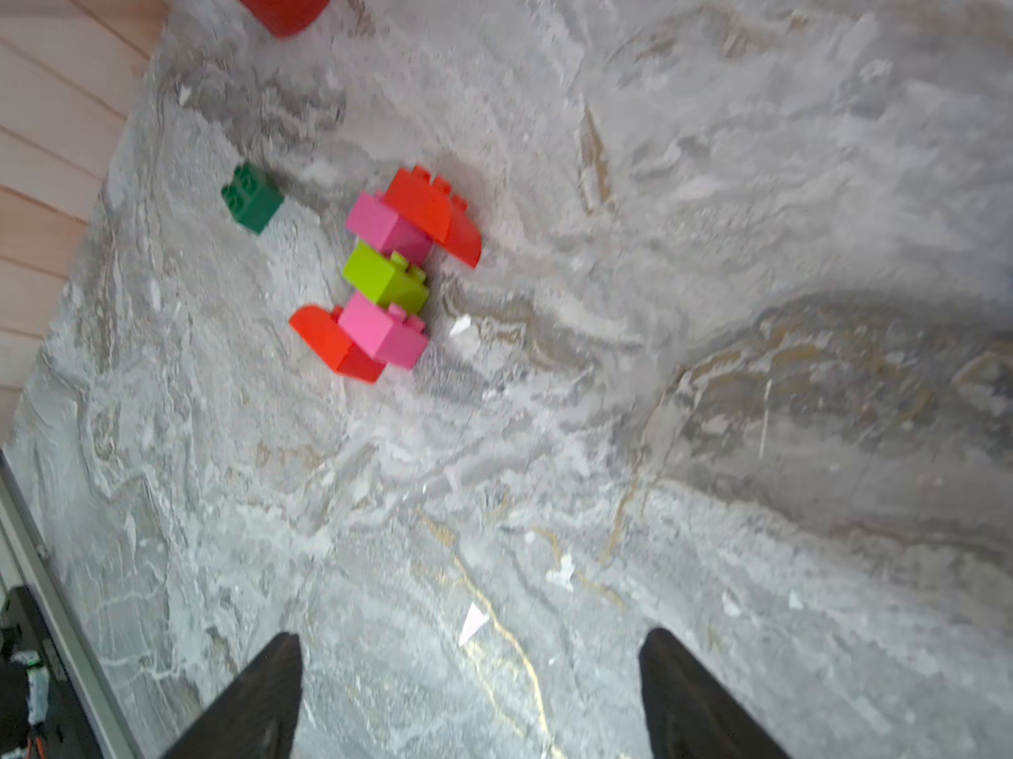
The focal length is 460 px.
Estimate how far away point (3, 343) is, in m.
0.492
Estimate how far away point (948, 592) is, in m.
0.138
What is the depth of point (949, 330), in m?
0.146
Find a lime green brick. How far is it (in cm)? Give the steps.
Position in the image: (388, 280)
Endpoints: (351, 256), (425, 302)
Span in pixels = sqrt((425 - 351)^2 + (302 - 256)^2) = 87 px
True span: about 4.3 cm
Distance from the camera = focal length * true span / span in pixels = 460 * 4.3 / 87 = 22.7 cm
